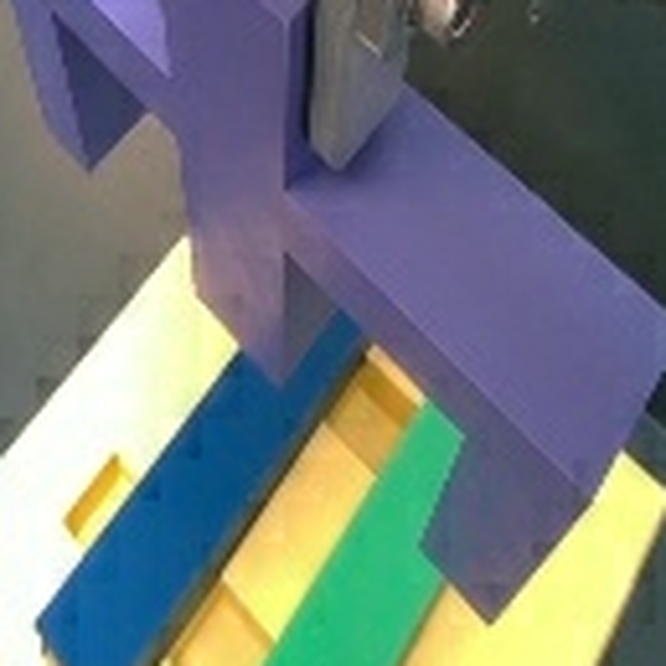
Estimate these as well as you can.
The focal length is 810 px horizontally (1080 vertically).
Question: Tell me the distance from the viewpoint to the point at (276, 7). (Unit: millimeters) No need to be exact.
Answer: 123 millimetres, roughly.

Question: What's the distance from my viewpoint to the point at (183, 255)? (Unit: millimeters) No need to be exact.
Answer: Roughly 394 millimetres.

Question: Where along the depth axis is the point at (80, 446), counting from the camera? (Unit: millimeters) No need to be exact.
Answer: About 354 millimetres from the camera.

Question: The point at (498, 606) further away than the point at (524, 513)? Reply YES or NO.
Answer: YES

Question: depth from camera for the point at (224, 43)
(Unit: millimeters) No need to be exact.
Answer: Around 138 millimetres.

